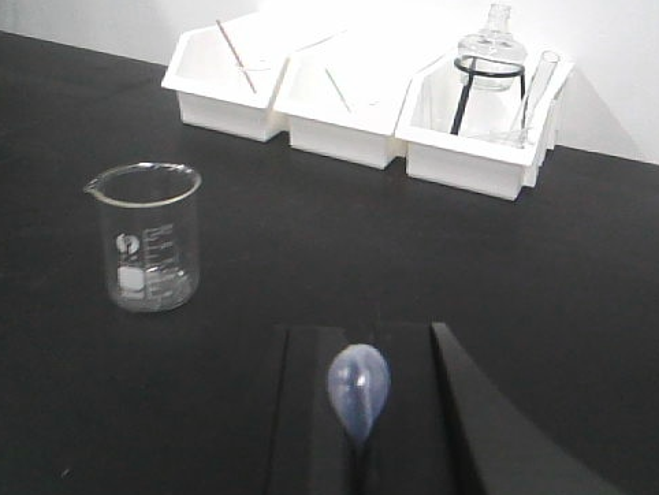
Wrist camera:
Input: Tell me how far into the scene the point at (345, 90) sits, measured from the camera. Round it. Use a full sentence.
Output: In this image, the depth of the point at (345, 90) is roughly 0.83 m.
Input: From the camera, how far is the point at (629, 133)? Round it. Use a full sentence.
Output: From the look of it, the point at (629, 133) is 0.85 m from the camera.
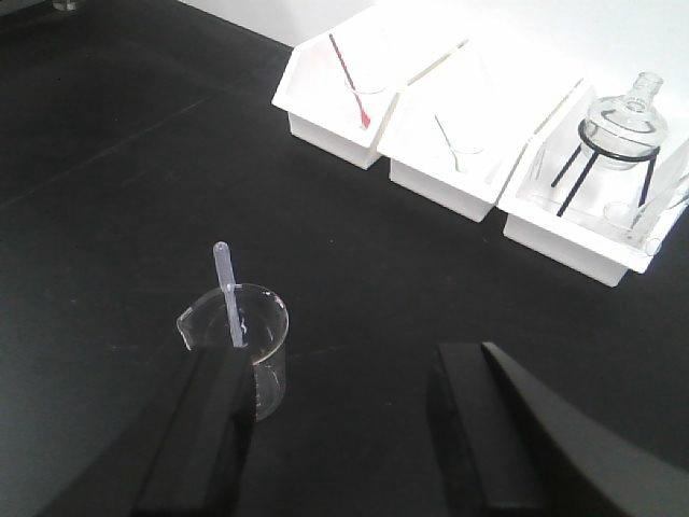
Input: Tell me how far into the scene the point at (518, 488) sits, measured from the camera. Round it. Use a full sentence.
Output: In this image, the depth of the point at (518, 488) is roughly 0.08 m.
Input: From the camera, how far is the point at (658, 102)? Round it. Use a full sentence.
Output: From the look of it, the point at (658, 102) is 0.64 m from the camera.
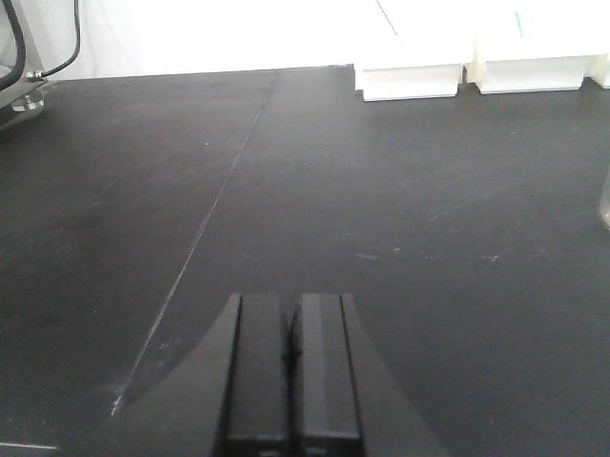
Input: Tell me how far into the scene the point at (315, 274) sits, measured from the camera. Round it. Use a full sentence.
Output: In this image, the depth of the point at (315, 274) is roughly 0.35 m.
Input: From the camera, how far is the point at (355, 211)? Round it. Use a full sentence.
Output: From the look of it, the point at (355, 211) is 0.42 m from the camera.
